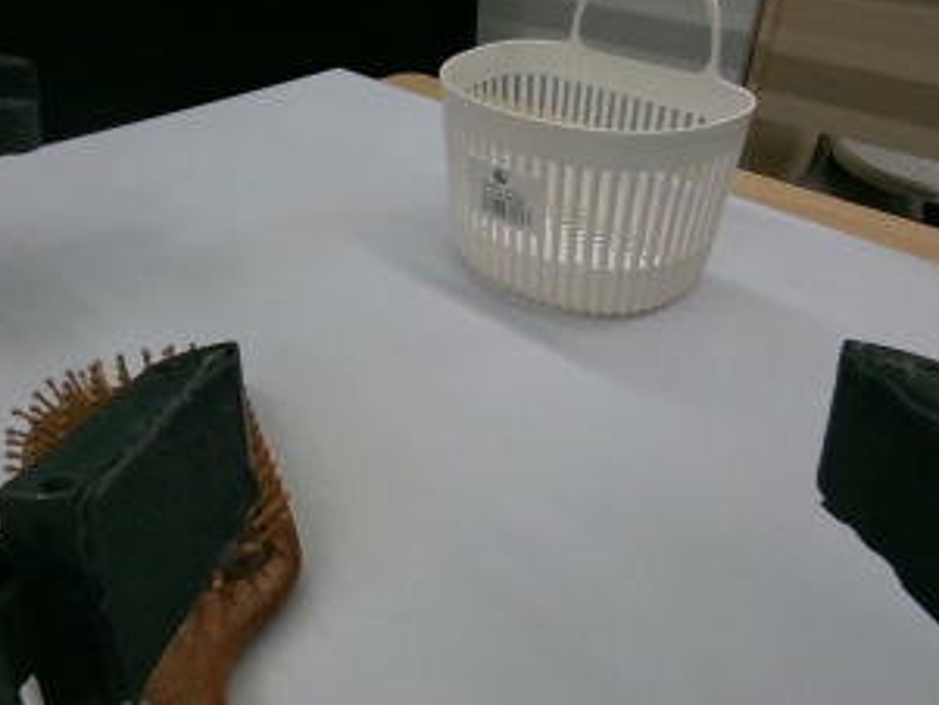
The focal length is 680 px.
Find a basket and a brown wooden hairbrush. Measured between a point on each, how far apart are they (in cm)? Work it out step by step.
Basket: pixel (597, 135), depth ~ 28.6 cm
Brown wooden hairbrush: pixel (257, 572), depth ~ 21.3 cm
Offset across the image ~ 19.9 cm
Depth offset = 28.6 - 21.3 = 7.3 cm
Straight-line distance = sqrt(offset across the image**2 + depth offset**2) = sqrt(19.9**2 + 7.3**2) = 21.2 cm
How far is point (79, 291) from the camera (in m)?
0.37
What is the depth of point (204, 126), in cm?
56.9
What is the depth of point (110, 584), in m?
0.06
